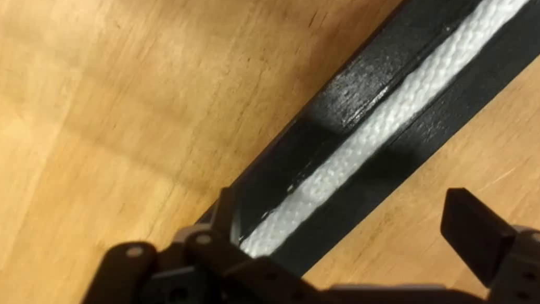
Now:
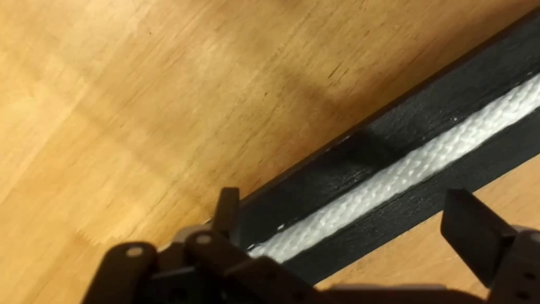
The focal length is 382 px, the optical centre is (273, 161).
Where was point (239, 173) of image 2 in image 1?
[241, 148]
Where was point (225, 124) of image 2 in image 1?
[214, 101]
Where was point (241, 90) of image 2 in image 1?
[222, 62]
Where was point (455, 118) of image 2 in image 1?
[447, 28]
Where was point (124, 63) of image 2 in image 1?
[100, 63]
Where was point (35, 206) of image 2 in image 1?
[52, 227]
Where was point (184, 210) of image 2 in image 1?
[195, 198]
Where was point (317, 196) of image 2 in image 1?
[319, 147]
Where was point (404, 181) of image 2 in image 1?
[407, 109]
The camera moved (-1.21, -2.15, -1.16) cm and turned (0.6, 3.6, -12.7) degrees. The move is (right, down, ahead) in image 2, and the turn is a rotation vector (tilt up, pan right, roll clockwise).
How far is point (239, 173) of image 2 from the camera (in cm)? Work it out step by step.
Same point in image 1: (241, 148)
Lens distortion: small
Without the rotation = (241, 148) rotated by (-0.6, -3.6, 12.7) degrees = (220, 142)
Parallax in y = 142 - 173 = -31 px
Pixels from centre = 142 - 161 = -19 px
Depth = (focal length · move down - pixels from centre · move ahead) / parallax = (382 · (-2.15) - (-19) · (-1.16)) / (-31) = (-821.3 - 22.04) / (-31) = -843.34 / (-31) = 27.2 cm
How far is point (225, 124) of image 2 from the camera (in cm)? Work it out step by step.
Same point in image 1: (214, 101)
Lens distortion: small
Without the rotation = (214, 101) rotated by (-0.6, -3.6, 12.7) degrees = (204, 90)
Parallax in y = 90 - 124 = -34 px
Pixels from centre = 90 - 161 = -71 px
Depth = (focal length · move down - pixels from centre · move ahead) / parallax = (382 · (-2.15) - (-71) · (-1.16)) / (-34) = (-821.3 - 82.36) / (-34) = -903.66 / (-34) = 26.6 cm
